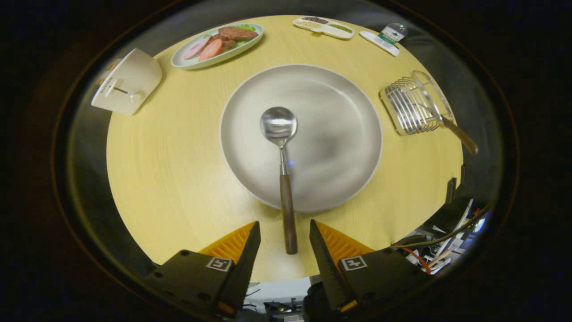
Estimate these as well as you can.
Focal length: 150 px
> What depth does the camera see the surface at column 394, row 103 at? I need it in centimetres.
17.8 centimetres
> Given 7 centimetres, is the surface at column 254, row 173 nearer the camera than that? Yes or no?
no
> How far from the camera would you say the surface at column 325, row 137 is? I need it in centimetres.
19.3 centimetres
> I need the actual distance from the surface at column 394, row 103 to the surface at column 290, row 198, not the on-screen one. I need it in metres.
0.243 metres
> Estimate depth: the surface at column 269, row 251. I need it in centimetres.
19.2 centimetres
